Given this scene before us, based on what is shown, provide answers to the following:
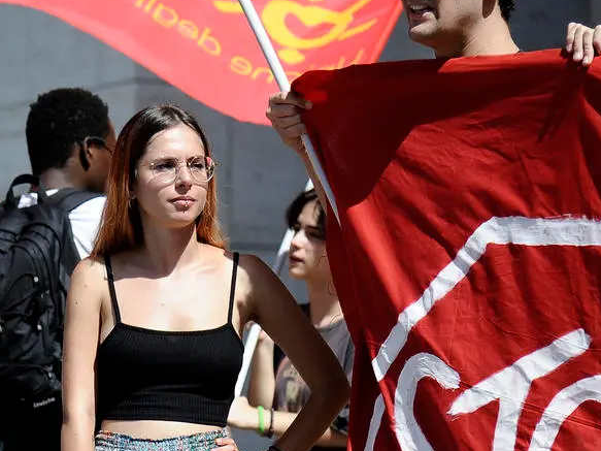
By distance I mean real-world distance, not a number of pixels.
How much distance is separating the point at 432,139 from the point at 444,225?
0.68 ft

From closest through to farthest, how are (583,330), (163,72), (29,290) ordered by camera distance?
(583,330) → (29,290) → (163,72)

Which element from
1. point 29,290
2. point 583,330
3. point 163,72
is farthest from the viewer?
point 163,72

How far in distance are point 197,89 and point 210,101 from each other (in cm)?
7

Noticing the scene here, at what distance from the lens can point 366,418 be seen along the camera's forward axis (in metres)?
4.28

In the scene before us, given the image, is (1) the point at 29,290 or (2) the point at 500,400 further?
(1) the point at 29,290

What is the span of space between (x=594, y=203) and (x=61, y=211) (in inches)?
81.8

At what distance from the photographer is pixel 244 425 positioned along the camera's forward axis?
5.91m

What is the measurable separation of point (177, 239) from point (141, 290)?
0.18m

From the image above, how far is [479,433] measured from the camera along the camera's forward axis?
408 centimetres

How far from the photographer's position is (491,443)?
13.3ft

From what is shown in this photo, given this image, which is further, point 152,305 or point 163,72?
point 163,72

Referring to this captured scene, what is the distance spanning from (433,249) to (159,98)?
5.18m

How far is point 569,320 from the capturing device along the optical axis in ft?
13.3

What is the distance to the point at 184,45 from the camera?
6801mm

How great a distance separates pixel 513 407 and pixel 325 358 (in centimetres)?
86

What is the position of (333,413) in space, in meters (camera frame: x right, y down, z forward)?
(0.09, 0.50, 4.82)

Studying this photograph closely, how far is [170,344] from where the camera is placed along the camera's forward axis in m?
4.57

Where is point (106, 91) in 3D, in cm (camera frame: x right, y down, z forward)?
(-100, -69, 934)

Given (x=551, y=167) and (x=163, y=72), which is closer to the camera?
(x=551, y=167)

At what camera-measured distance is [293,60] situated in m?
6.85

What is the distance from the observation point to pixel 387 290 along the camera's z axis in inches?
168

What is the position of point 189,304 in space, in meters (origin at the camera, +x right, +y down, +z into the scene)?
(-0.29, 0.20, 4.67)
